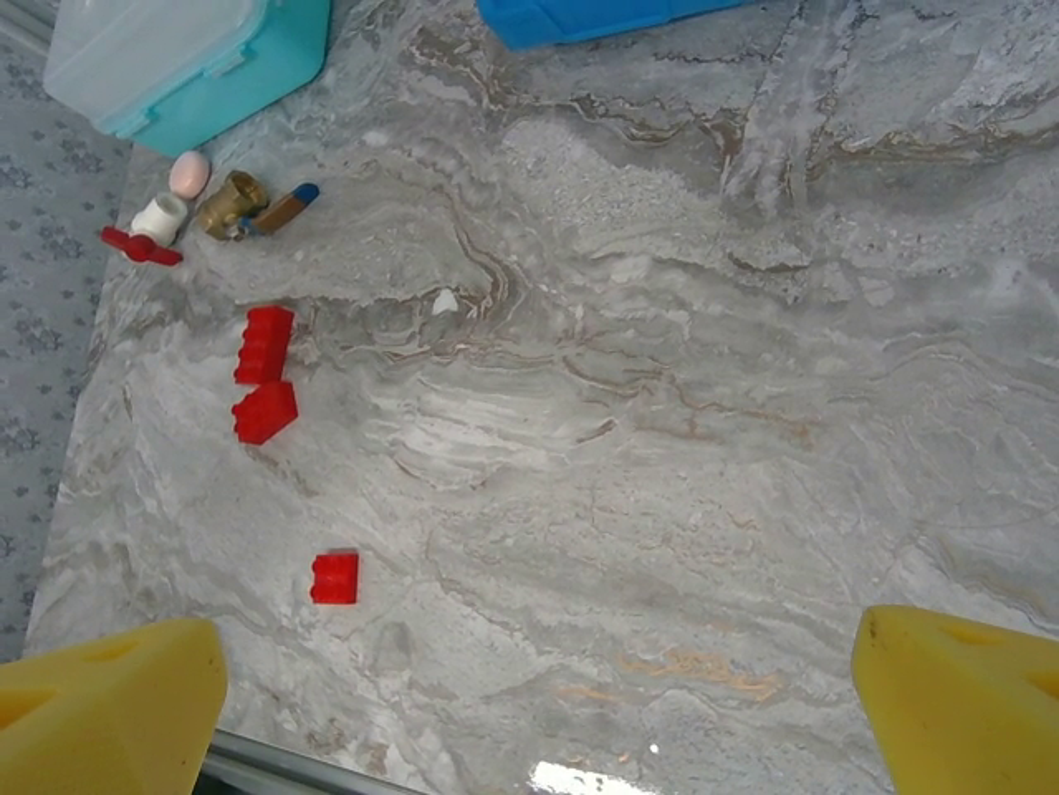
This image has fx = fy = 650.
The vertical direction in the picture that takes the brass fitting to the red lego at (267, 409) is down.
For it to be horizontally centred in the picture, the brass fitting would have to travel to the right.
